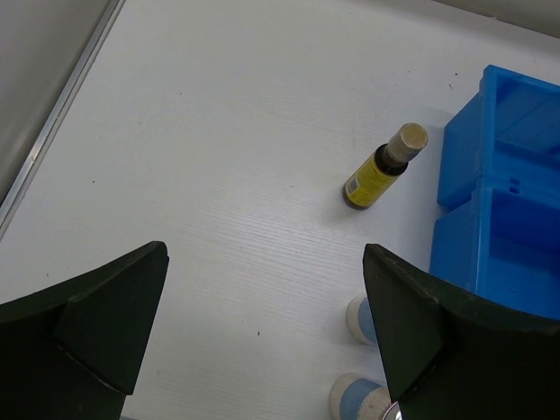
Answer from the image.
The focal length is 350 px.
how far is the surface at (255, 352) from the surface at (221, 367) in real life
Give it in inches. Around 1.6 inches, point to point.
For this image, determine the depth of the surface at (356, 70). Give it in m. Maybe 0.527 meters.
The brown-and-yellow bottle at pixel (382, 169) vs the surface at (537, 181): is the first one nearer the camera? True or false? True.
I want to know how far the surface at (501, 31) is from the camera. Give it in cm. Close to 59.7 centimeters.
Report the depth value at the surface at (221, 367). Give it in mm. 378 millimeters or so.
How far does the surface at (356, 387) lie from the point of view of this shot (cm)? Depth: 33.9 centimeters.
